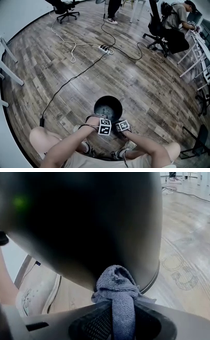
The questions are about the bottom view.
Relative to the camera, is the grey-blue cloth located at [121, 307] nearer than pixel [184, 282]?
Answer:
Yes
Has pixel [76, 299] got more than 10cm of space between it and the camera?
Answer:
Yes
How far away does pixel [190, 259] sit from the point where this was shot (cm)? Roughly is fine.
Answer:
~14cm
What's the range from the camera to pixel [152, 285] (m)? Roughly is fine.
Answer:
~0.16m
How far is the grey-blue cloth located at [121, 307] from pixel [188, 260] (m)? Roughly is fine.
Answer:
~0.22m
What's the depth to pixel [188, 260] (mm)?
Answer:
~139mm
